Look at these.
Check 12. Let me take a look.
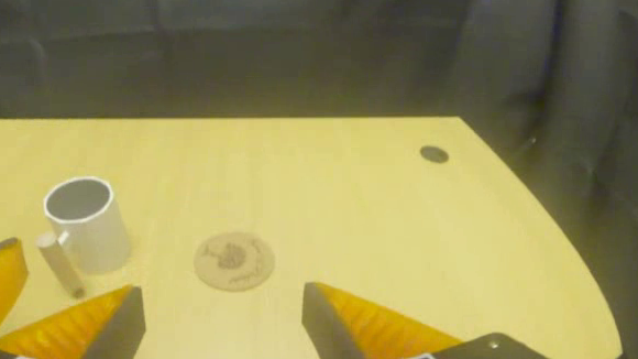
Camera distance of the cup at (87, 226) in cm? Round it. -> 26
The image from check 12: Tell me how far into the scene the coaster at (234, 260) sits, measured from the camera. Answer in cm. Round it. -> 36
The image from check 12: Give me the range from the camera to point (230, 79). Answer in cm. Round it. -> 69
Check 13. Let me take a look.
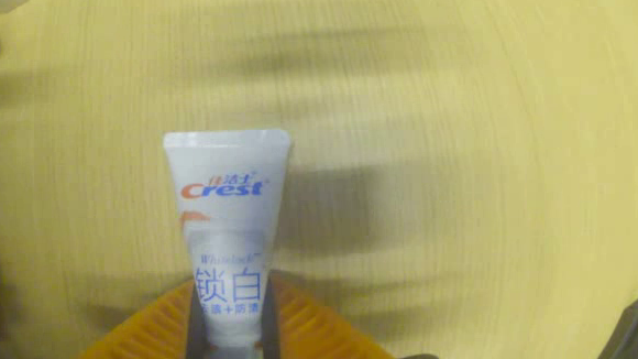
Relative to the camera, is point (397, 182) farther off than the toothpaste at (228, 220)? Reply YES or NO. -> YES
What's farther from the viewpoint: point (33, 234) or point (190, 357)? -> point (33, 234)
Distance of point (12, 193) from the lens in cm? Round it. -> 15
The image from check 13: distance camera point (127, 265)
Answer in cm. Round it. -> 15
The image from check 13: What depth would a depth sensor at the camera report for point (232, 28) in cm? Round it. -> 16
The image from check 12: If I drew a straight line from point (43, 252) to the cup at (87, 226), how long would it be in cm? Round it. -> 6
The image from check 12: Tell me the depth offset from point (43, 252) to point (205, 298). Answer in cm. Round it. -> 11
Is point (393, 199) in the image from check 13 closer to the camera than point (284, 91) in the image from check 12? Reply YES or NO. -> YES
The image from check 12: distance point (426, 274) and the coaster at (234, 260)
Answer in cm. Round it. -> 21
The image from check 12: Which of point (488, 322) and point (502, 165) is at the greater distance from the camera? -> point (502, 165)
